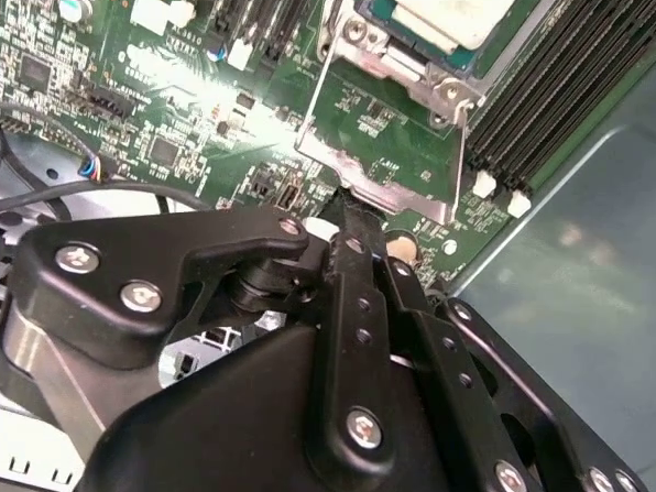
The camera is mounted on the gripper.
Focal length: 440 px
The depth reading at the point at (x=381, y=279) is 5.0 in.
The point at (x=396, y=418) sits 2.7 in from the camera.
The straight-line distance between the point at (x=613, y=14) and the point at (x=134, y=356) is 7.9 in.
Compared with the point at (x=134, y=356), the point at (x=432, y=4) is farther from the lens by 3.6 in.
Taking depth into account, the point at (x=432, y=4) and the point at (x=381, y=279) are 4.1 in apart.
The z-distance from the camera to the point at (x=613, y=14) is 6.5 in.
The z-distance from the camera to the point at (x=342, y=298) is 3.6 in.
